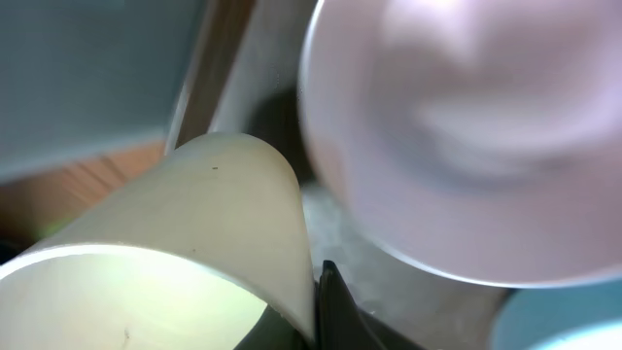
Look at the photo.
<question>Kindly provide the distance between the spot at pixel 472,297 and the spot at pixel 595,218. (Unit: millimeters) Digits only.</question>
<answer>71</answer>
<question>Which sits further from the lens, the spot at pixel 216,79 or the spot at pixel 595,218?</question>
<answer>spot at pixel 216,79</answer>
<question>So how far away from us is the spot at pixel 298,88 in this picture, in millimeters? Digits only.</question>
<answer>145</answer>
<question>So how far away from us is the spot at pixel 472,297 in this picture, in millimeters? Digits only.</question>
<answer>157</answer>
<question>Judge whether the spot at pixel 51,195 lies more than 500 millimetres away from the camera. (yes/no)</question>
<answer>no</answer>
